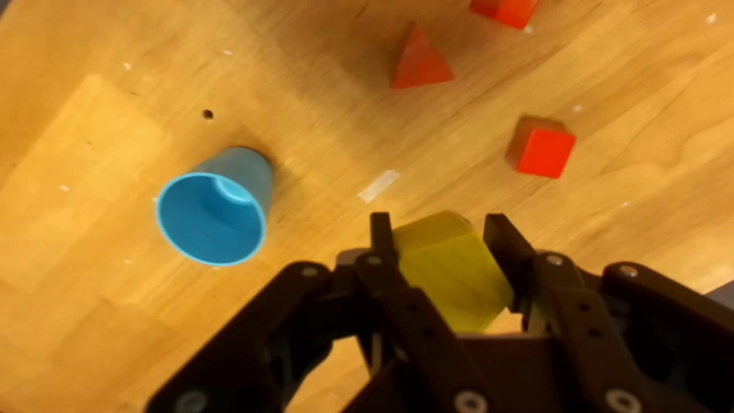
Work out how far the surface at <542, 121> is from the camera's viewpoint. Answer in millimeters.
334 millimeters
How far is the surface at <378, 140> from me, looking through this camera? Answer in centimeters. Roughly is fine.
35 centimeters
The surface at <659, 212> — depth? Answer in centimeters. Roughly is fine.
37 centimeters
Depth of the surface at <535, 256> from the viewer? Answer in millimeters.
128 millimeters
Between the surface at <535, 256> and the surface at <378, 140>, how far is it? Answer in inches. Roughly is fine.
9 inches
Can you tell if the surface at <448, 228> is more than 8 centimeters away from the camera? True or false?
True
